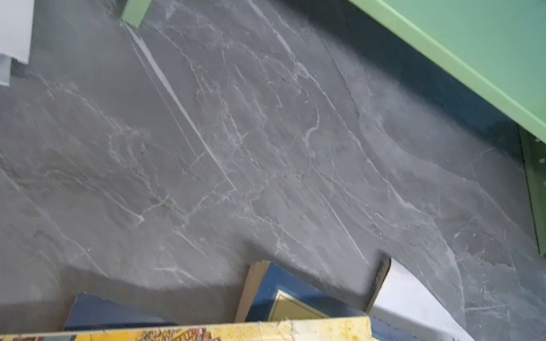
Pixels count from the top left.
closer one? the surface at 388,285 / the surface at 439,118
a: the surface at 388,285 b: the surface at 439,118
a
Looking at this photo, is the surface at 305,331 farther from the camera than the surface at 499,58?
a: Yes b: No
b
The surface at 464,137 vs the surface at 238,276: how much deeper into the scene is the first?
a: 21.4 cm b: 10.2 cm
a
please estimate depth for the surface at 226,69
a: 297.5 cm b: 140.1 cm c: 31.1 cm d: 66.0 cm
c
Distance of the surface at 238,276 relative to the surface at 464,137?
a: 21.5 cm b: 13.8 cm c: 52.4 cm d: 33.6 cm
d
